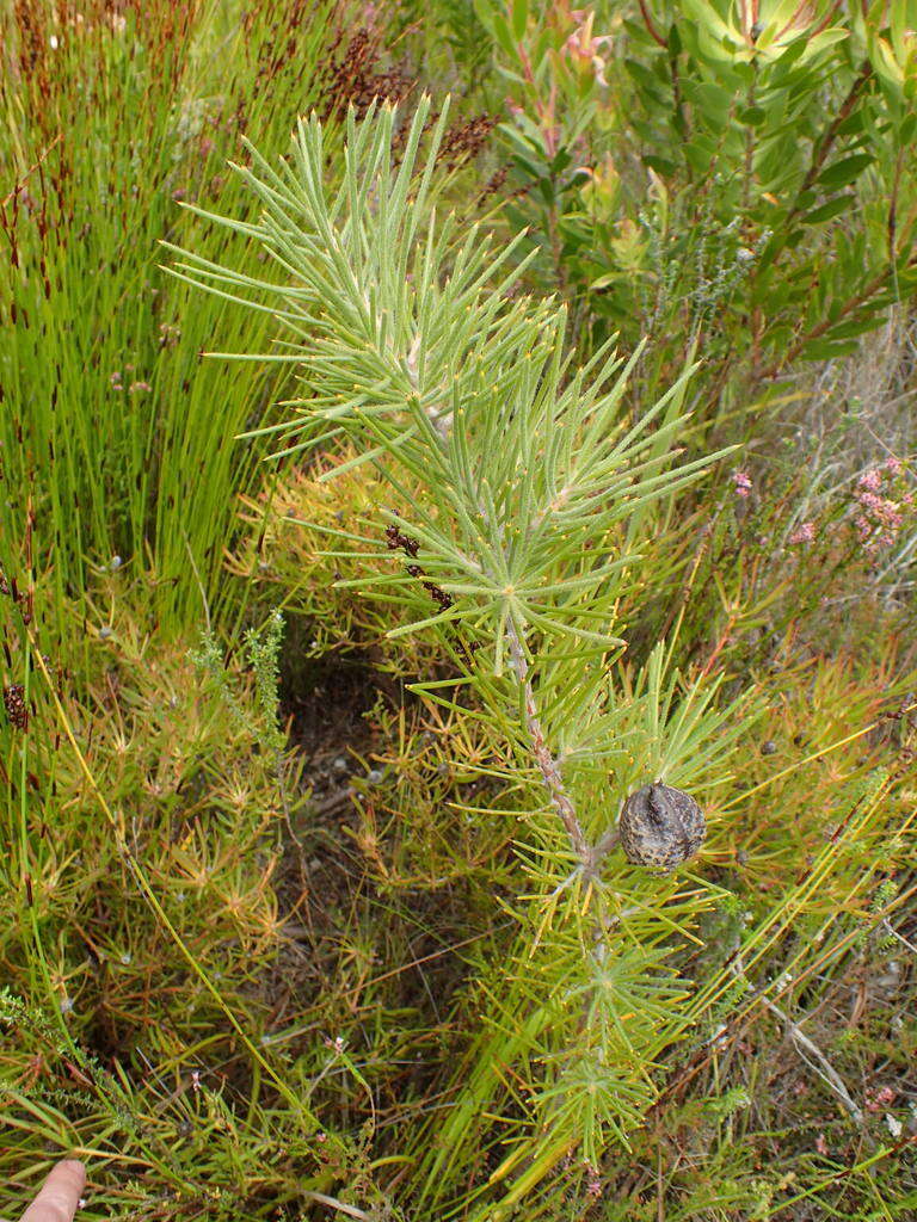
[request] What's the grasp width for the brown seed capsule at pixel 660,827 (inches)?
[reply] About 1.1 inches
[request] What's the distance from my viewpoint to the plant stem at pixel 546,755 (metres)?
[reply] About 0.418 metres
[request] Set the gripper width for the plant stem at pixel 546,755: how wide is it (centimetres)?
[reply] About 0.5 centimetres
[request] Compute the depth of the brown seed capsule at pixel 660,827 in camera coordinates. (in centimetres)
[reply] About 37.3 centimetres
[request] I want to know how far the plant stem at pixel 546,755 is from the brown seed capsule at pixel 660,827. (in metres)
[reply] About 0.058 metres
